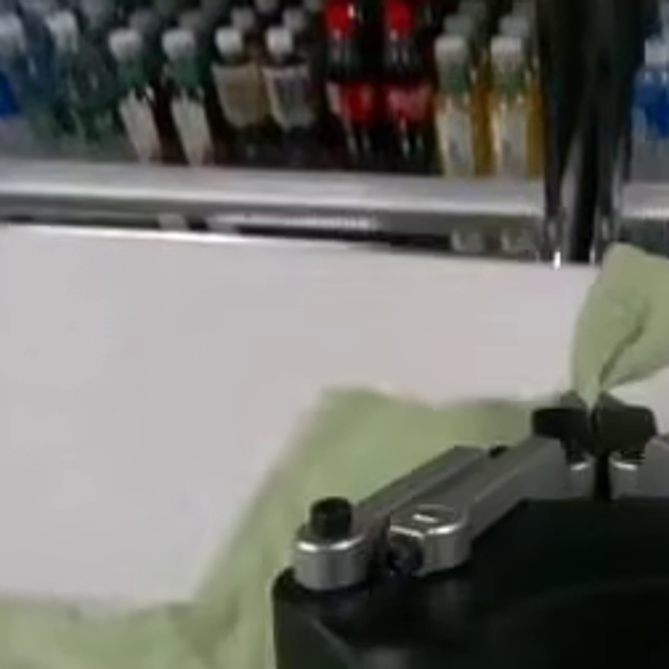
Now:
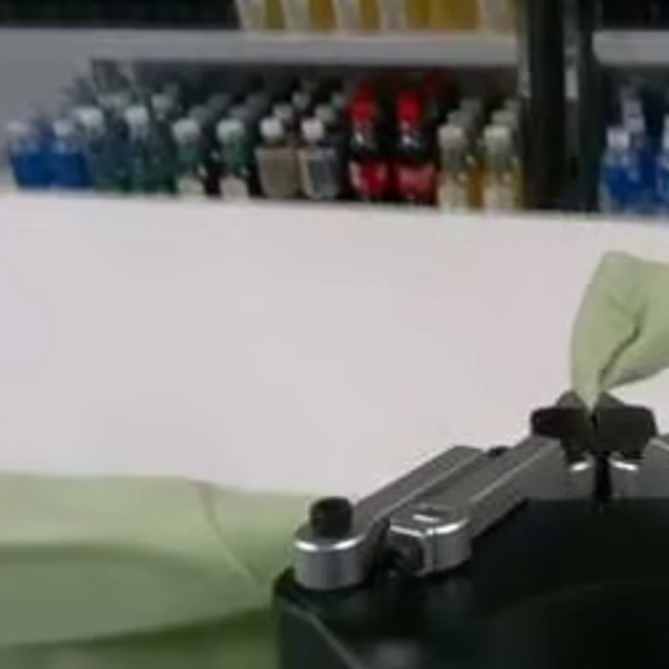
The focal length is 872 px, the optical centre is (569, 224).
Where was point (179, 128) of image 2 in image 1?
[117, 41]
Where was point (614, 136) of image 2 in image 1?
[652, 49]
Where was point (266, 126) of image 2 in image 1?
[223, 37]
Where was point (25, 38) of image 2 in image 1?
out of view
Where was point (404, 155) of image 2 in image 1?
[394, 72]
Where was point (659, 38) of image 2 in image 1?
out of view
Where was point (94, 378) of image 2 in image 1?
out of view
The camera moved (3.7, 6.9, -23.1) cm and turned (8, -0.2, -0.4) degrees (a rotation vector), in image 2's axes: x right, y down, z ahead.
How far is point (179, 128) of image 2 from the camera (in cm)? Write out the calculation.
In image 1: (117, 41)
Lens distortion: small
With the camera's turn undone = (117, 41) rotated by (-8, 0.2, 0.4) degrees = (130, 162)
Disparity in x = 130 - 179 = -49 px
Pixels from centre = 130 - 569 = -439 px
Depth = (focal length * move right - pixels from centre * move ahead) / disparity = (872 * 3.7 - (-439) * (-23.1)) / (-49) = (3226.4 - 10140.9) / (-49) = -6914.5 / (-49) = 141.1 cm
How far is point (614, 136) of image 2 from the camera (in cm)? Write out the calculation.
In image 1: (652, 49)
Lens distortion: small
With the camera's turn undone = (652, 49) rotated by (-8, 0.2, 0.4) degrees = (654, 174)
Disparity in x = 654 - 614 = 40 px
Pixels from centre = 654 - 569 = 85 px
Depth = (focal length * move right - pixels from centre * move ahead) / disparity = (872 * 3.7 - 85 * (-23.1)) / 40 = (3226.4 - (-1963.5)) / 40 = 5189.9 / 40 = 129.7 cm
